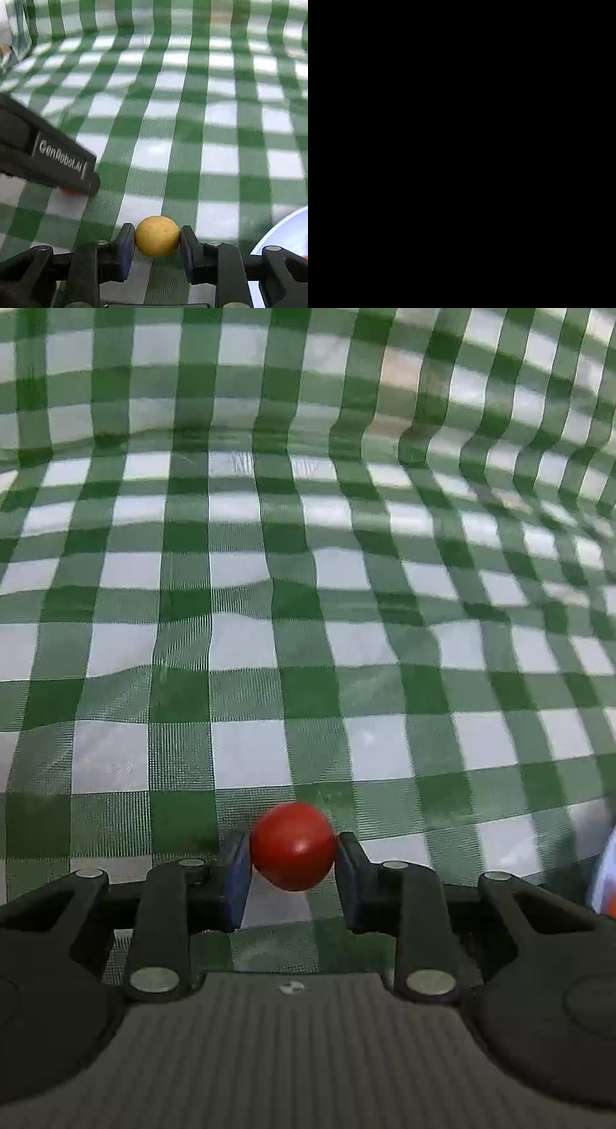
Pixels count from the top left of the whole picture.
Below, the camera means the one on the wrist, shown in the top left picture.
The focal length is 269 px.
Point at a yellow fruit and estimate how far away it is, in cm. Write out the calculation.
Position in the image: (157, 236)
Edge pixels: (157, 215), (157, 257)
Apparent size = 257 - 215 = 42 px
Physical size ≈ 2.2 cm
Distance = focal length × physical size / apparent size = 269 × 2.2 / 42 = 14.1 cm
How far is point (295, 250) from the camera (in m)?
0.169
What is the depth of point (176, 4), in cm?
36.8
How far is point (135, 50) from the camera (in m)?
0.376
